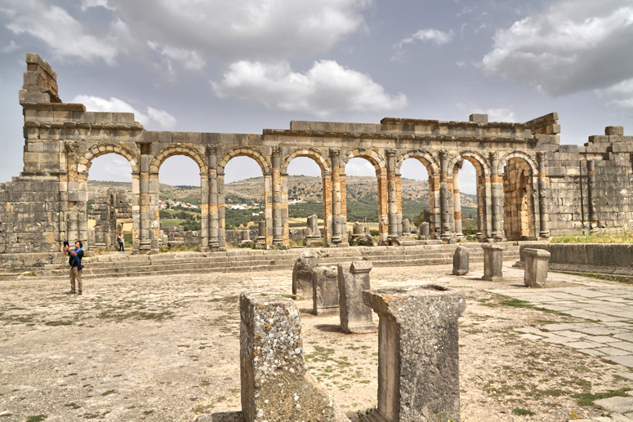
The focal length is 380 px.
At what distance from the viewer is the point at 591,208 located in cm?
2050

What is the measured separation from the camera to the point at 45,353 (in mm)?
5156

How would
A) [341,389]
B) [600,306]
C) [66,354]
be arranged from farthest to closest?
[600,306], [66,354], [341,389]

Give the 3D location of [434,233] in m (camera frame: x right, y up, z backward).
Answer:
(6.04, -1.17, -19.44)

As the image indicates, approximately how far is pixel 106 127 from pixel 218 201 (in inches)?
218

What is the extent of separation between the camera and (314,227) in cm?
2131

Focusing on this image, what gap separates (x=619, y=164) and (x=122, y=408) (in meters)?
25.5

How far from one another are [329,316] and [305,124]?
12643 mm

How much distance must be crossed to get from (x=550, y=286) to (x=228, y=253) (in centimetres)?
1188

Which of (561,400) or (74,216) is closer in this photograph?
(561,400)

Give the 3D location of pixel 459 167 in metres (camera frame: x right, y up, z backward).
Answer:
(8.07, 2.44, -21.53)

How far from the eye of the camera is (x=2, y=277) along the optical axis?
14.3 meters

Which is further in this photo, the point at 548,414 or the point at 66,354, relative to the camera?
the point at 66,354

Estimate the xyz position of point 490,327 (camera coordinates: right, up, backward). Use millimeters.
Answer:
(2707, -1817, -5934)

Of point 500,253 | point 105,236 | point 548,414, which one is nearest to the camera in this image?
point 548,414

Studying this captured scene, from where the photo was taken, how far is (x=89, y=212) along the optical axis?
4947cm

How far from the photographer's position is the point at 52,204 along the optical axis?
15.4 meters

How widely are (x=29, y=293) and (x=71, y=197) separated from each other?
20.4ft

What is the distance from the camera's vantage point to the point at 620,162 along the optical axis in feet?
68.1

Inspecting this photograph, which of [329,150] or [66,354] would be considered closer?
[66,354]

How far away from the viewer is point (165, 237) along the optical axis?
24.5 metres

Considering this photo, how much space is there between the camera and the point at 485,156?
2008 cm

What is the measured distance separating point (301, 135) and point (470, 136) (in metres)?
8.83
